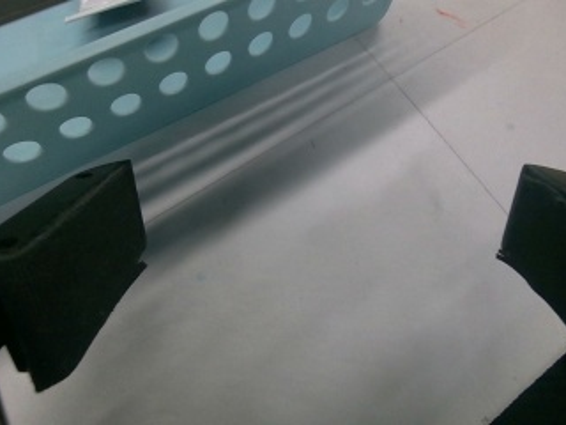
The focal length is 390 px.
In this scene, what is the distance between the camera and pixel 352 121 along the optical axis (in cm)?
13.8

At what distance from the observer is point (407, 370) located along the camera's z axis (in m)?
0.113

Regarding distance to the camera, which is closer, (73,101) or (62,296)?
(62,296)

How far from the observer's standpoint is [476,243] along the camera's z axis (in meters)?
0.126

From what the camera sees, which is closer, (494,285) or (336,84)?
(494,285)

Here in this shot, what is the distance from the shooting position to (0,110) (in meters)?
0.088

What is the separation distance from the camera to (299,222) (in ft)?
0.414

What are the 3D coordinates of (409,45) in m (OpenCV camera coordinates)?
(0.050, -0.066, 0.150)

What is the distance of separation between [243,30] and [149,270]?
0.076 metres

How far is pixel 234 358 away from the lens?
0.113 m

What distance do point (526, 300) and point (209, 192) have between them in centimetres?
10.9

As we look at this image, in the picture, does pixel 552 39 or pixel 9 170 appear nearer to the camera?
pixel 9 170

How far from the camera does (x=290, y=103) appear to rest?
0.458ft

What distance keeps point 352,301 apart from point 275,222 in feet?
0.116

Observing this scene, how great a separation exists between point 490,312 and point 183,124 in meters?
0.120

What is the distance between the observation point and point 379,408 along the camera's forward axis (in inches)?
4.33

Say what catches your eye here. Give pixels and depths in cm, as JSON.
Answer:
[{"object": "blue basket", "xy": [98, 80], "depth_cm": 9.7}]

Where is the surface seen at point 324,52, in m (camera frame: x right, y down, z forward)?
(0.016, -0.062, 0.147)
